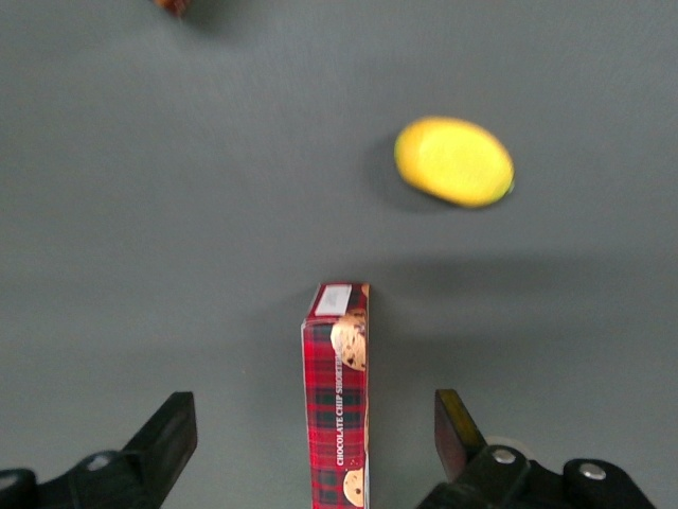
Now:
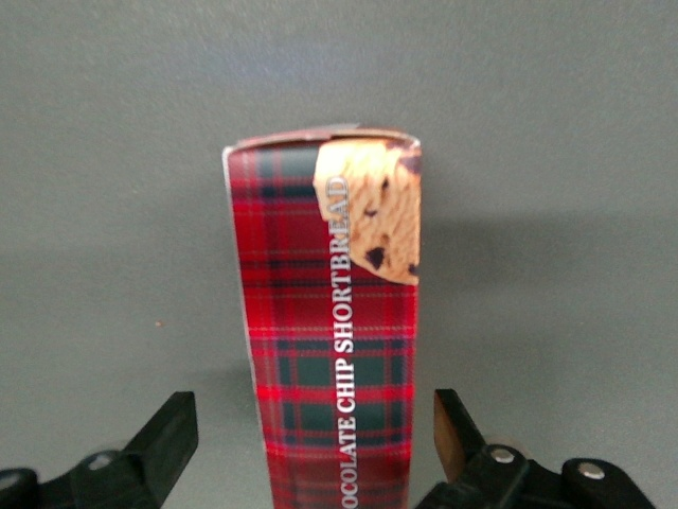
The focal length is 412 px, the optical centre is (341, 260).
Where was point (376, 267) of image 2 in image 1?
[350, 364]
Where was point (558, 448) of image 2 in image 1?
hidden
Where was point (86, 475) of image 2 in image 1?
on the gripper
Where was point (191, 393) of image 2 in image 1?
on the gripper
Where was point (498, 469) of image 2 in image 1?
on the gripper
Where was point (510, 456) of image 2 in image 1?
on the gripper
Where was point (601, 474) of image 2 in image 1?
on the gripper
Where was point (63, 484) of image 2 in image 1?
on the gripper
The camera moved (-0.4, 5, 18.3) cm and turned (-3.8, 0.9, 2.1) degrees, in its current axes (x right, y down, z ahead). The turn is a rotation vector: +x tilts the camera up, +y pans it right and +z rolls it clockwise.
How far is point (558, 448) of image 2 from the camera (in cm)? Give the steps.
Same point in image 1: hidden, so can't triangulate
Depth ≈ 20.2 cm
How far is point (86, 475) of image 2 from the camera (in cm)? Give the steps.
Same point in image 1: it moves with the camera, so can't triangulate
Depth ≈ 10.0 cm
